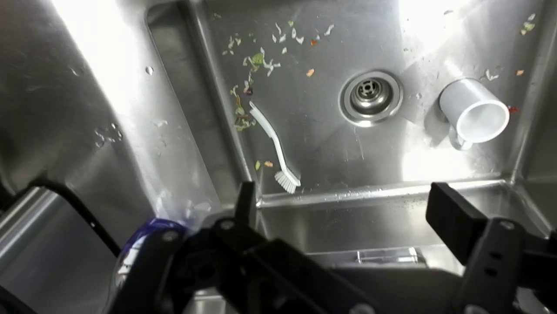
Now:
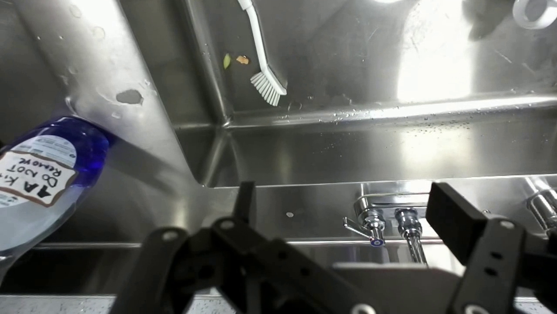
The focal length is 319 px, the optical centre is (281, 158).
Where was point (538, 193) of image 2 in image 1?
hidden
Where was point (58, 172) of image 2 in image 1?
hidden
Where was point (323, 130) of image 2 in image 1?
[329, 207]
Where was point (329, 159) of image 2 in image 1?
[334, 233]
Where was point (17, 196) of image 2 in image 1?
hidden
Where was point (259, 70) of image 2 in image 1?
[280, 170]
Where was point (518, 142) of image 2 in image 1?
hidden
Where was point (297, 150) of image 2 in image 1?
[311, 225]
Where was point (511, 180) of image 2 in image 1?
hidden
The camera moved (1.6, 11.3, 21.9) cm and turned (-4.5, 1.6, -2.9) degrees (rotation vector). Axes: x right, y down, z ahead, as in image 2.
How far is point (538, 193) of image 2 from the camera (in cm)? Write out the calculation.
In image 1: hidden, so can't triangulate
Depth ≈ 45.3 cm
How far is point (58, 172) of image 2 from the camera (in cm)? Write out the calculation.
In image 1: hidden, so can't triangulate
Depth ≈ 35.9 cm
